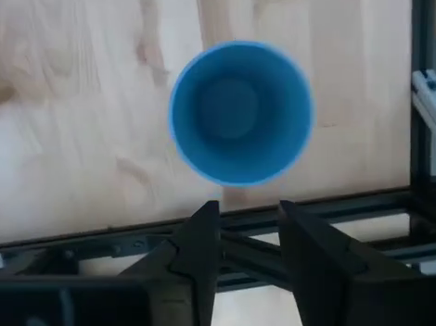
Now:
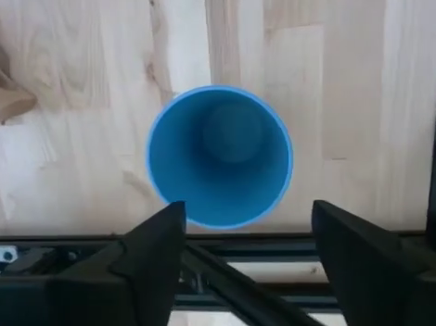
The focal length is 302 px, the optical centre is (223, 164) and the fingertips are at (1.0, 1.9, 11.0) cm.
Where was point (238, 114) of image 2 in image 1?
[235, 88]
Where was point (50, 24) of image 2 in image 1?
[27, 7]
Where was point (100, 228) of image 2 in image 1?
[95, 223]
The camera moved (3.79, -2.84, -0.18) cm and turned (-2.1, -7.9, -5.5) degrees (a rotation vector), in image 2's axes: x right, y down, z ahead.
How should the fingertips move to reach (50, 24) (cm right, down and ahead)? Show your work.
In image 1: (27, 7)
Lens distortion: small
Without the rotation = (27, 7) rotated by (2.1, 7.9, 5.5) degrees = (93, -11)
Parallax in x = 93 - 50 = 43 px
Pixels from centre = 93 - 223 = -130 px
Depth = (focal length * move right - pixels from centre * move ahead) / parallax = (302 * 3.79 - (-130) * (-0.18)) / 43 = (1144.58 - 23.4) / 43 = 1121.18 / 43 = 26.1 cm
Right of the camera ≈ -15.2 cm
Down from the camera ≈ -12.2 cm
From the fingertips = (right, down, depth) - fingertips = (-15.2, -12.2, 26.1) - (1.0, 1.9, 11.0) = (-16.2, -14.1, 15.1) cm
Is that point where the fingertips would close? no
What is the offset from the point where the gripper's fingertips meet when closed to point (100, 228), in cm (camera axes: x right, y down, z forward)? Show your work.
In image 1: (95, 223)
Lens distortion: small
Without the rotation = (95, 223) rotated by (2.1, 7.9, 5.5) degrees = (138, 199)
Parallax in x = 138 - 100 = 38 px
Pixels from centre = 138 - 223 = -85 px
Depth = (focal length * move right - pixels from centre * move ahead) / parallax = (302 * 3.79 - (-85) * (-0.18)) / 38 = (1144.58 - 15.3) / 38 = 1129.28 / 38 = 29.7 cm
Right of the camera = (x - centre x) * depth / focal length = (100 - 223) * 29.7 / 302 = -12.1 cm
Down from the camera = (y - centre y) * depth / focal length = (228 - 164) * 29.7 / 302 = 6.3 cm
From the fingertips = (right, down, depth) - fingertips = (-12.1, 6.3, 29.7) - (1.0, 1.9, 11.0) = (-13.1, 4.4, 18.7) cm
Is that point where the fingertips would close? no
